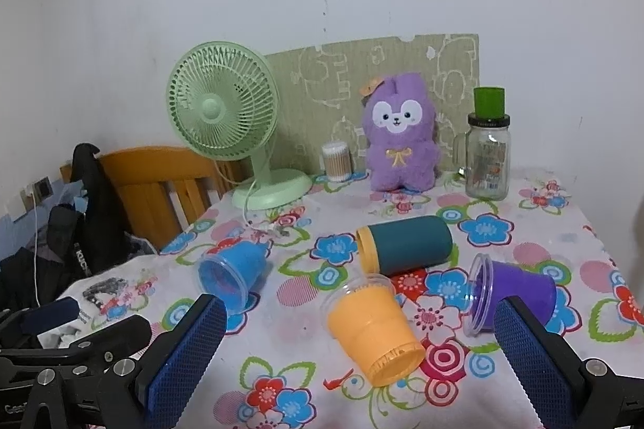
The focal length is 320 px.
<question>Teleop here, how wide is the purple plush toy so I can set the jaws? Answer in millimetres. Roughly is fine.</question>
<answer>122 mm.</answer>
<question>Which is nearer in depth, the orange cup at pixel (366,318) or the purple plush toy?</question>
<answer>The orange cup.</answer>
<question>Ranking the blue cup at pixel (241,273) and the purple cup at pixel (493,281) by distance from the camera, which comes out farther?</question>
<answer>The blue cup.</answer>
